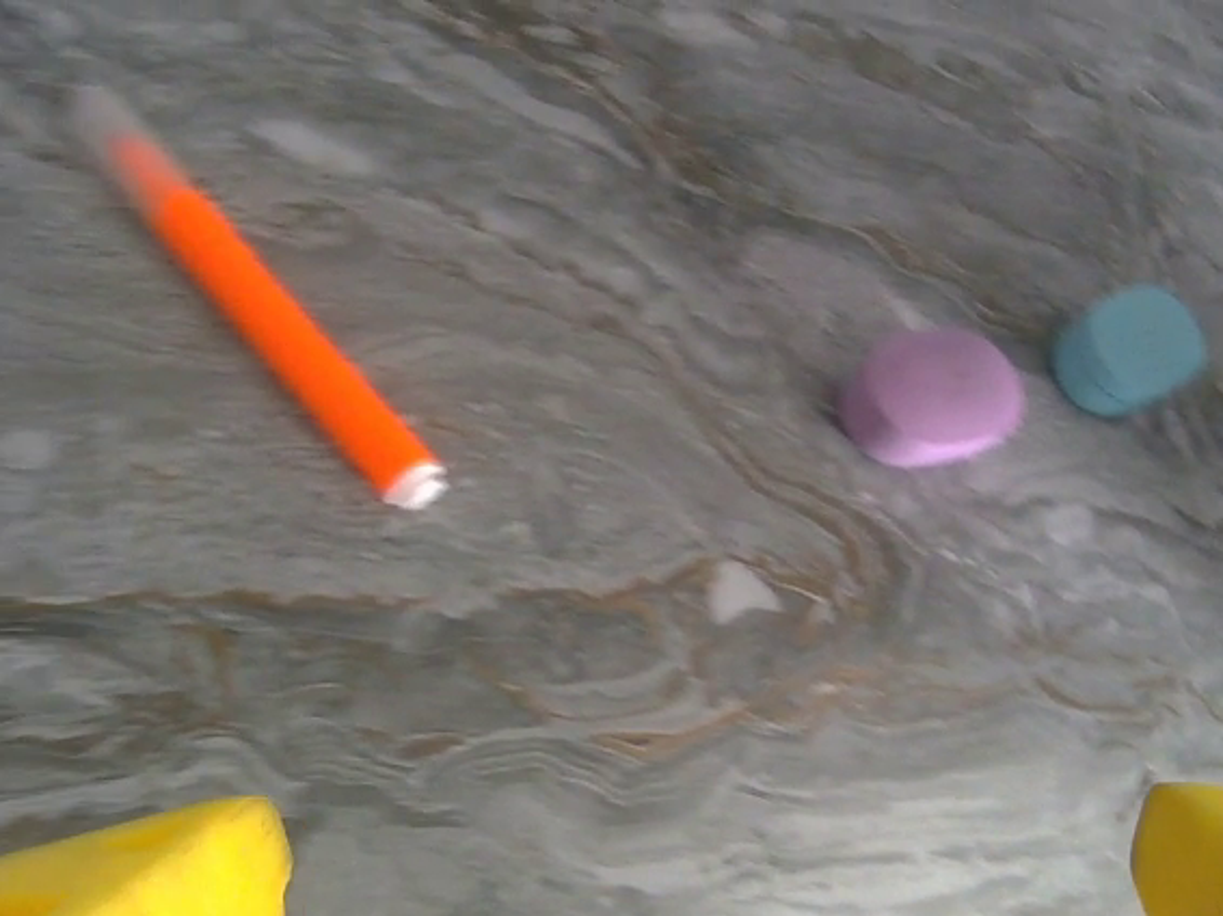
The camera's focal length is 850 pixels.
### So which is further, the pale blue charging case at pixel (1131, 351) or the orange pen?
The pale blue charging case

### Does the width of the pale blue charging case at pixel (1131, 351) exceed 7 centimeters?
Nope

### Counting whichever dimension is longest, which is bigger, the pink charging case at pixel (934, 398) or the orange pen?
The orange pen

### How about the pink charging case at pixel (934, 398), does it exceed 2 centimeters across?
Yep

